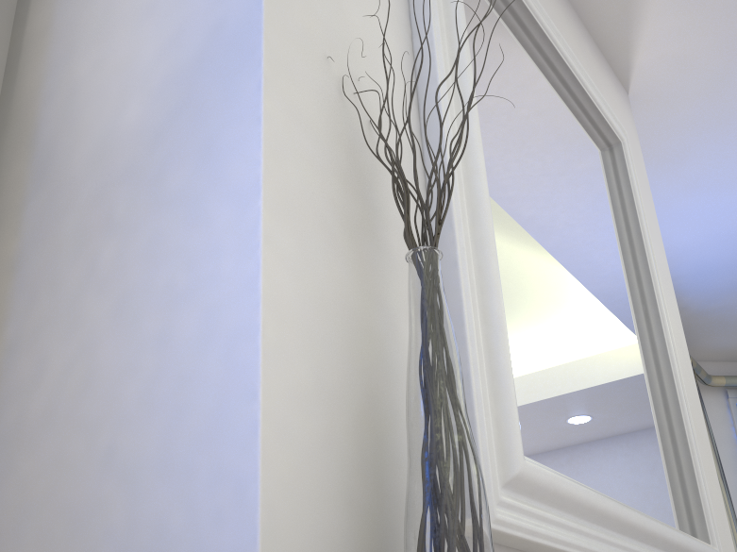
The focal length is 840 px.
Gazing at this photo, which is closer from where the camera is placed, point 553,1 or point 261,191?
point 261,191

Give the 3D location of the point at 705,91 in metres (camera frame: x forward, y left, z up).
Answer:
(2.07, -0.83, 0.46)

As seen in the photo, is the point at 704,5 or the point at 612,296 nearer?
the point at 612,296

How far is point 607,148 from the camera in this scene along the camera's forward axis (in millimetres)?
1624

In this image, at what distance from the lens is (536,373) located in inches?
36.8

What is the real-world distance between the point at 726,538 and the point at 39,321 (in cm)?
131

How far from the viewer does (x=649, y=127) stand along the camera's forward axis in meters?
2.19

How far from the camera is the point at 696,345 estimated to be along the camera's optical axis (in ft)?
11.4

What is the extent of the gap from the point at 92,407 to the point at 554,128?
0.92 meters

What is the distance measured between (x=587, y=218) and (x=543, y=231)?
248 millimetres

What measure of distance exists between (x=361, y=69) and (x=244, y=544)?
49 cm

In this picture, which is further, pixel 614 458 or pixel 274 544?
pixel 614 458

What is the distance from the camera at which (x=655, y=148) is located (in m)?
2.27

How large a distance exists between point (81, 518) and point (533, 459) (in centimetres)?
46

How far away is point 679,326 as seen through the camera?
1.75m

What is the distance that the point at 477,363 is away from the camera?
2.48ft

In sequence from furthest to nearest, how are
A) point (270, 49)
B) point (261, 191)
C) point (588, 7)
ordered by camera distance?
point (588, 7)
point (270, 49)
point (261, 191)

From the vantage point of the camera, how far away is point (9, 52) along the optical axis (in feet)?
3.20

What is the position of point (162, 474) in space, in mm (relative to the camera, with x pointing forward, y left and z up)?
(566, 140, -135)

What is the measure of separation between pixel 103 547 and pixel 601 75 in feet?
5.21

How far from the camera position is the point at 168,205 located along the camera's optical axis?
2.23ft

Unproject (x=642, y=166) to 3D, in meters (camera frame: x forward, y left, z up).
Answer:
(1.94, -0.63, 0.25)

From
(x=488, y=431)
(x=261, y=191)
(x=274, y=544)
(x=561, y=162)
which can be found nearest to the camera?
(x=274, y=544)
